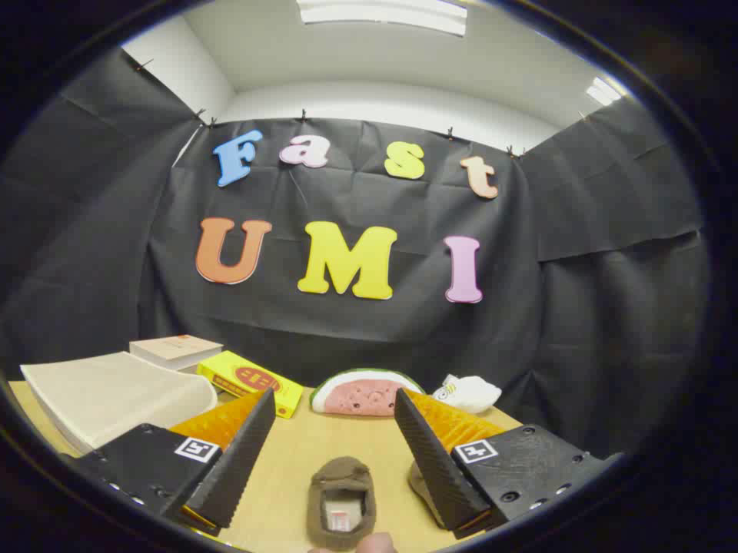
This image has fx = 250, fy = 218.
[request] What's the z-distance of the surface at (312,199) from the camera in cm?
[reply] 94.8 centimeters
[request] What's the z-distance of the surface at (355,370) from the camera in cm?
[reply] 59.0 centimeters
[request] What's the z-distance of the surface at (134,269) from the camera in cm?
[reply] 69.6 centimeters
